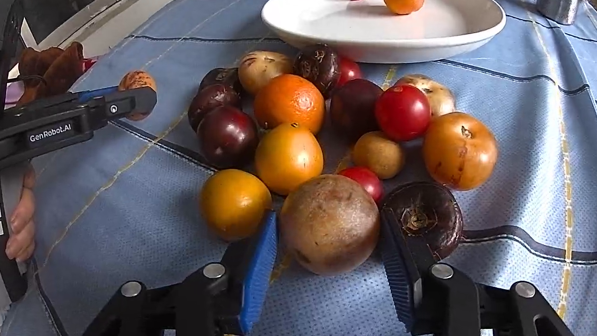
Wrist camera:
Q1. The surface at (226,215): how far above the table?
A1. Approximately 2.4 centimeters

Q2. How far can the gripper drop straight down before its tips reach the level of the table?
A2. Approximately 1.5 centimeters

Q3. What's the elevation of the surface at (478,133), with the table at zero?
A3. Approximately 3.0 centimeters

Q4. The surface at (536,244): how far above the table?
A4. Approximately 0.0 centimeters

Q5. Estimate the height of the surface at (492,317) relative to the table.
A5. Approximately 5.1 centimeters

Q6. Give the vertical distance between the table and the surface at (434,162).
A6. Approximately 2.0 centimeters

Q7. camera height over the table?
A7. Approximately 13.4 centimeters

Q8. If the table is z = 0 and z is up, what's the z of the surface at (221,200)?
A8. Approximately 2.7 centimeters

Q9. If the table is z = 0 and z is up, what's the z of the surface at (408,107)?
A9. Approximately 3.8 centimeters

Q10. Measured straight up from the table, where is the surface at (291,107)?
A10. Approximately 2.9 centimeters

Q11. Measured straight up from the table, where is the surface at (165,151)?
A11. Approximately 0.0 centimeters

